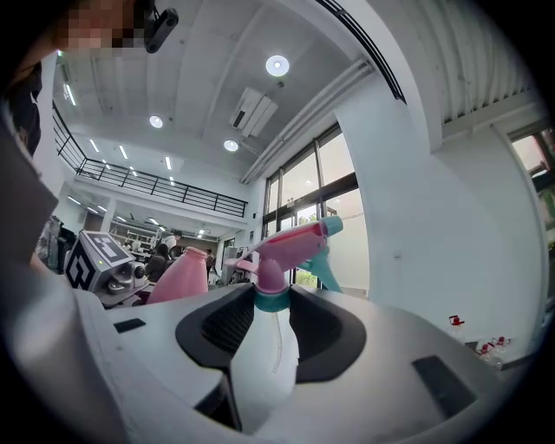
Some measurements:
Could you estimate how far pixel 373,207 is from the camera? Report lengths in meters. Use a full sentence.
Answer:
The distance between the lens and pixel 373,207 is 1.58 m.
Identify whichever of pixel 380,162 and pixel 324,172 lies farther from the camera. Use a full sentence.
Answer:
Between pixel 380,162 and pixel 324,172, the greater distance from the camera belongs to pixel 324,172.
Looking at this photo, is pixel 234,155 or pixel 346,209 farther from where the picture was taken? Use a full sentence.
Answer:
Comparing how far pixel 234,155 and pixel 346,209 are from the camera, the farther is pixel 234,155.
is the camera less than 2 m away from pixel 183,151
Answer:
nope
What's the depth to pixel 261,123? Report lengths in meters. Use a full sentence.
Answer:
The camera depth at pixel 261,123 is 3.31 m.
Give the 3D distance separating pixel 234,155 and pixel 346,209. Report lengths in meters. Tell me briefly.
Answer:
Straight-line distance, pixel 234,155 to pixel 346,209: 4.42 m.
